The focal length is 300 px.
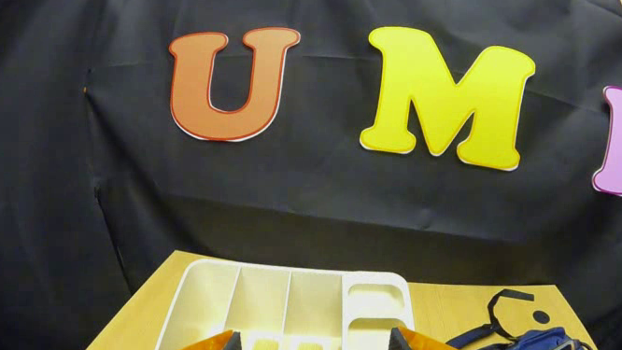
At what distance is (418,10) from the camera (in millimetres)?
468

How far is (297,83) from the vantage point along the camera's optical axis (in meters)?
0.55

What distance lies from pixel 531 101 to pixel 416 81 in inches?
10.10

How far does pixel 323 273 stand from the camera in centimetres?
39.5

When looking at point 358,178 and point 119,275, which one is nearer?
point 358,178

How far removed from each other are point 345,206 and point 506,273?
450 mm

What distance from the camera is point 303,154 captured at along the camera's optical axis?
585 millimetres

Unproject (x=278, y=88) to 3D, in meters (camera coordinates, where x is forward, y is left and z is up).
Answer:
(0.554, 0.062, 0.193)

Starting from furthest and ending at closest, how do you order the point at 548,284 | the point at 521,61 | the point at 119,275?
the point at 119,275 → the point at 548,284 → the point at 521,61

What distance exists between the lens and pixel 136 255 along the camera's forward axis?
2.507ft

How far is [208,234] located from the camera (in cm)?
69.0

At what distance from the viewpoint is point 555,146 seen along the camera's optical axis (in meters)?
0.48

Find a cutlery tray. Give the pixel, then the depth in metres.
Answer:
(299,330), 0.443 metres

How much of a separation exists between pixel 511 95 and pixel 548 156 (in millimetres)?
173

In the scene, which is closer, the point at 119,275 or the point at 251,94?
the point at 251,94

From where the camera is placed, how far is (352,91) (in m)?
0.54

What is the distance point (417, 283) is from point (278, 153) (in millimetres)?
463

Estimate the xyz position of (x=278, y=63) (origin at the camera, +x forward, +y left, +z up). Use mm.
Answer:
(540, 62, 250)
